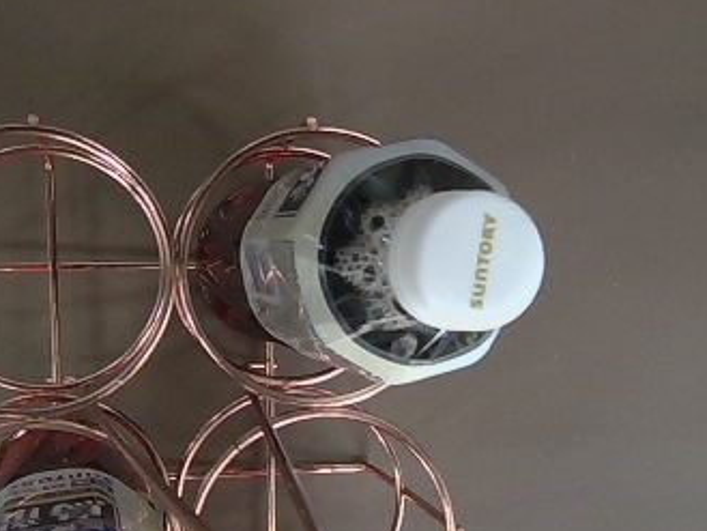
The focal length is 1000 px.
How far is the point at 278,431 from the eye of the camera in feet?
1.393

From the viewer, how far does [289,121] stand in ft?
1.385

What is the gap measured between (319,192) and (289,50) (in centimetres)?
18.4

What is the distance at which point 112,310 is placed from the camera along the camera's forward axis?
416 mm

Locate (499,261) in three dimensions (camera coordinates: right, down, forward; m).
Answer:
(0.031, -0.001, 0.217)

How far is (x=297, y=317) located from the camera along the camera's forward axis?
262mm

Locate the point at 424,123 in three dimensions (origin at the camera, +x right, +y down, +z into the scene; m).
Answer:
(0.030, -0.060, 0.428)

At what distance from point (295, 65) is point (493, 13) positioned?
86 mm

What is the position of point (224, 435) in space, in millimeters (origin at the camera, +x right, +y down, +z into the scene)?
(-55, 72, 421)

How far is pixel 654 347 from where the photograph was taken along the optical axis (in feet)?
1.440

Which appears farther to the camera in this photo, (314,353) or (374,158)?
(314,353)

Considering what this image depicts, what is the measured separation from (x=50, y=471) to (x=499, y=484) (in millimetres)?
207

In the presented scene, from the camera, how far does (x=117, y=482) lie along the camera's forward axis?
0.985 feet

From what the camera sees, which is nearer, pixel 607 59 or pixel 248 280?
pixel 248 280

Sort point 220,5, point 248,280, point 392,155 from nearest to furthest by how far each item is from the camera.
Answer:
point 392,155 → point 248,280 → point 220,5

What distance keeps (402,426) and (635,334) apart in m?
0.108

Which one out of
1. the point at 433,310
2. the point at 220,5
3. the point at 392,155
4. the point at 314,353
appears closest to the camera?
the point at 433,310

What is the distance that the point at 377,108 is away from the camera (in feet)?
1.398

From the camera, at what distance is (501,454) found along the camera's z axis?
0.433 metres

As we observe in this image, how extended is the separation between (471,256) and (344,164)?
5.3 centimetres

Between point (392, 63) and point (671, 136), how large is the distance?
123 millimetres

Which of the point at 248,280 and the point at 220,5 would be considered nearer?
the point at 248,280

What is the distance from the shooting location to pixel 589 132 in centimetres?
43.5
